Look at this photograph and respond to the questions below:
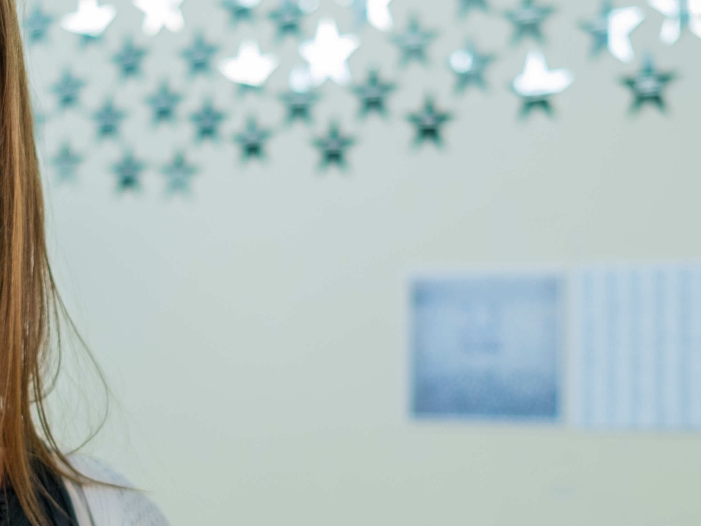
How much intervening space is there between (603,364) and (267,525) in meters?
0.85

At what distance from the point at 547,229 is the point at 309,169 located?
1.85ft

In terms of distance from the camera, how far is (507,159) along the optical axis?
3087 millimetres

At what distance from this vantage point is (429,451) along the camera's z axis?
10.3 ft

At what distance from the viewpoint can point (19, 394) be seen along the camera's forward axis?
121cm

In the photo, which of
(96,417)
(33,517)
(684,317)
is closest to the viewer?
(33,517)

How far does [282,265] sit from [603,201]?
29.3 inches

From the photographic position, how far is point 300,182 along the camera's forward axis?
3307 mm

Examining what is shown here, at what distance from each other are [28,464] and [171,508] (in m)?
2.29

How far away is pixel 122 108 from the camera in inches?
138

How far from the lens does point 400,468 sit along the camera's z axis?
317 cm

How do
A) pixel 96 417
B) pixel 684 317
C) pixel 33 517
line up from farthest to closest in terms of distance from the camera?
1. pixel 96 417
2. pixel 684 317
3. pixel 33 517

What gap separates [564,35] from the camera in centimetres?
302

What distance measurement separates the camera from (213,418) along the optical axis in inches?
134

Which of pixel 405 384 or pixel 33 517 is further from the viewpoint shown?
pixel 405 384

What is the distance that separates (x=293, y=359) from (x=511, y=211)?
60cm

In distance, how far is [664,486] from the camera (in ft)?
9.50

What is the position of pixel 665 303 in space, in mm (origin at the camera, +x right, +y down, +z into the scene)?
(601, 78, 2905)

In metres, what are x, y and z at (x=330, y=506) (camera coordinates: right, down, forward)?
(-0.04, 0.53, 3.24)

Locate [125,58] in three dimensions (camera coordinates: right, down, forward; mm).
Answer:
(-524, -477, 3479)

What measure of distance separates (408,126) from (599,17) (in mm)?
458
